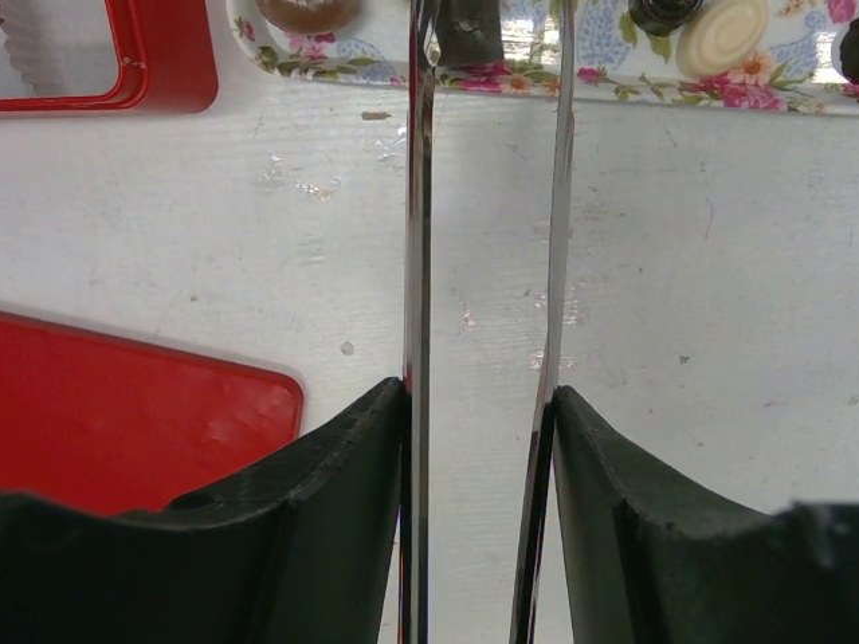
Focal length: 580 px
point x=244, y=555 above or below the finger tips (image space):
below
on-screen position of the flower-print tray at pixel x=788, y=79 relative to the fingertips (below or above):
above
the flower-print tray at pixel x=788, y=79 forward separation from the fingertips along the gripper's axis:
0.159 metres
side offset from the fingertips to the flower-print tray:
0.127 metres right
